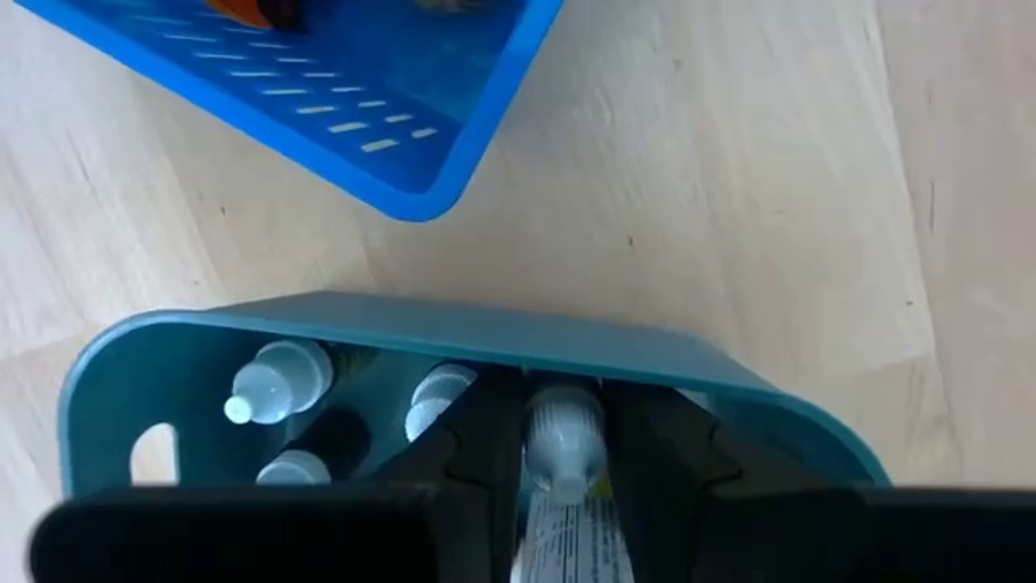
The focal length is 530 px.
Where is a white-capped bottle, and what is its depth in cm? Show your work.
Position in the image: (564, 438)
Edges: (565, 386), (565, 502)
Apparent size = 502 - 386 = 116 px
Physical size ≈ 1.9 cm
Distance = focal length * physical size / apparent size = 530 * 1.9 / 116 = 8.7 cm
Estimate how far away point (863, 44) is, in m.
0.125
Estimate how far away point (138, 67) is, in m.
0.088
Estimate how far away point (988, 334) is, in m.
0.137
